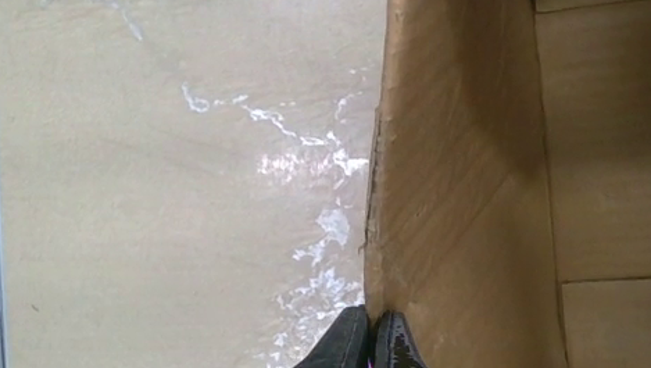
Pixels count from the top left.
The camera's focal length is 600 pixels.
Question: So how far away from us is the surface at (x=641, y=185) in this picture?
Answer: Around 237 millimeters

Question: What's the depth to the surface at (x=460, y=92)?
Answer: Around 171 millimeters

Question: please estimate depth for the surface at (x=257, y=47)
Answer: Around 327 millimeters

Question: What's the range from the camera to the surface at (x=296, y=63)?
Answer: Around 325 millimeters

